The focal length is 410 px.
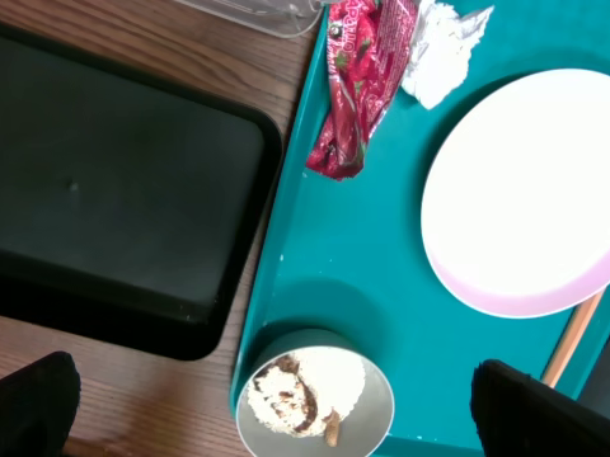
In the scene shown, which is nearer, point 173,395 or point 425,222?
point 425,222

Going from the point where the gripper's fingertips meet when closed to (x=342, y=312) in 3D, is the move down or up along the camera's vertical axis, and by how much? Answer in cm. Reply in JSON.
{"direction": "down", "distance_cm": 3.6}

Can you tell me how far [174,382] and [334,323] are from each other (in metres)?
0.147

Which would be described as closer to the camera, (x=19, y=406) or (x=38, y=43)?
(x=19, y=406)

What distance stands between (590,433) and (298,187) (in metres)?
0.256

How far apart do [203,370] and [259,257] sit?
0.115m

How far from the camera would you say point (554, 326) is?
0.374m

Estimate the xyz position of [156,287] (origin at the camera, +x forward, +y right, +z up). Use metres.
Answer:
(0.318, -0.117, -0.047)

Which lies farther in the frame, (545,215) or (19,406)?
(545,215)

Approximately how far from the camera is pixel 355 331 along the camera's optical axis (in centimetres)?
35.1

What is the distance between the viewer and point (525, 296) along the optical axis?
352mm

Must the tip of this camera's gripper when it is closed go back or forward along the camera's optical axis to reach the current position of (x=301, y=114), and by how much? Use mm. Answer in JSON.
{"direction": "forward", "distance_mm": 188}

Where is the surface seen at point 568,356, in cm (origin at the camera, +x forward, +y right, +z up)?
(38.0, 23.4, -11.4)

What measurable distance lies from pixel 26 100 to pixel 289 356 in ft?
0.872

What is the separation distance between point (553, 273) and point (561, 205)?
0.191 feet

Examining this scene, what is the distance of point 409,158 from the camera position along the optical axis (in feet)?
1.026

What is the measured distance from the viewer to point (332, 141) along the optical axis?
11.45 inches

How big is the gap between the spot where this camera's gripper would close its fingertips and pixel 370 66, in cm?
22.4

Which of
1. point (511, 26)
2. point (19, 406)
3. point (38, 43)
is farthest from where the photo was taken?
point (511, 26)

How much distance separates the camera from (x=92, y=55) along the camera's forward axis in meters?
0.264

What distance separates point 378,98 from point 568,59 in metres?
0.150

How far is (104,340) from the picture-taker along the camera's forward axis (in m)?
0.296

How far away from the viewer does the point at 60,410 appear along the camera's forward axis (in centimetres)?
8.5

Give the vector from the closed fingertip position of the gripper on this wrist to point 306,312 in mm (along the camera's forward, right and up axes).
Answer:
(246, 8, -35)

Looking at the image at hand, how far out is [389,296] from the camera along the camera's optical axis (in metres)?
0.346

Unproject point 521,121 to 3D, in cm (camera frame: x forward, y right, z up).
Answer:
(30.5, 15.5, 7.7)

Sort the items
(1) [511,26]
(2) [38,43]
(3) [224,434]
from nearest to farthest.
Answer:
(2) [38,43]
(1) [511,26]
(3) [224,434]
